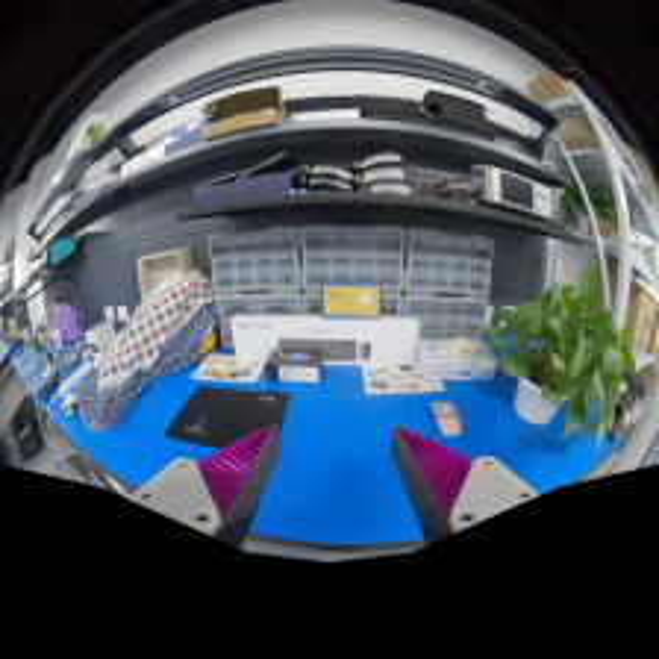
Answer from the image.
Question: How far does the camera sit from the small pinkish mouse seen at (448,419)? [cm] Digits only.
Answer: 47.9

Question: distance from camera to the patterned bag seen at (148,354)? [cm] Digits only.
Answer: 61.9

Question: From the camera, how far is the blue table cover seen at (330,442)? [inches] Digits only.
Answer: 18.3

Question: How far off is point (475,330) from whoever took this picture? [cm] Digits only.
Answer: 74.1

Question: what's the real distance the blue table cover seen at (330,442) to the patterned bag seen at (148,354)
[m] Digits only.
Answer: 0.579

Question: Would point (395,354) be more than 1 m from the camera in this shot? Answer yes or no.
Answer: no

